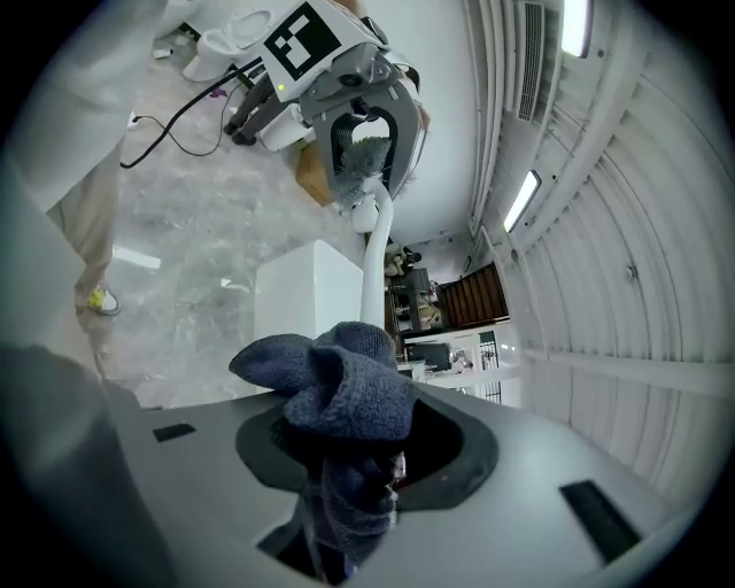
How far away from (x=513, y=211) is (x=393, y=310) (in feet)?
8.332

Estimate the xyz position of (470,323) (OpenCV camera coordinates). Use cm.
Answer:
(227.3, 63.3, 353.9)

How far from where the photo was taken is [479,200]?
2807 millimetres

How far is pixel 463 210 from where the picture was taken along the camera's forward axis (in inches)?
135.04

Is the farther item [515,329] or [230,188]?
[515,329]

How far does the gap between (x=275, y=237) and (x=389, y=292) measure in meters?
2.394

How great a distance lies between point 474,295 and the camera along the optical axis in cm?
355.8

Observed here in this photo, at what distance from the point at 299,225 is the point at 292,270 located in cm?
91.9

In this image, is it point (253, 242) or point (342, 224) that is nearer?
point (253, 242)

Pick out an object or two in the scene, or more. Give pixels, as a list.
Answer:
- bunched dark blue cloth [343, 396]
- handle [372, 258]

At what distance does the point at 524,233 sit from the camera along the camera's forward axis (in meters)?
2.072

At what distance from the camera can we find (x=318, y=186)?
5.968 feet

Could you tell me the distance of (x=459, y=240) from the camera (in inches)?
170.28

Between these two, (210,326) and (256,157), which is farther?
(256,157)

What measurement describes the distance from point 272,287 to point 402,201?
9.790 ft

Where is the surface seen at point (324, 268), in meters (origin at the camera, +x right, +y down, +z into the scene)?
(-0.267, -0.162, 1.021)

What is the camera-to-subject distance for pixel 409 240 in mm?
4386

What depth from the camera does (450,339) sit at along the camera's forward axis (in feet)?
11.629
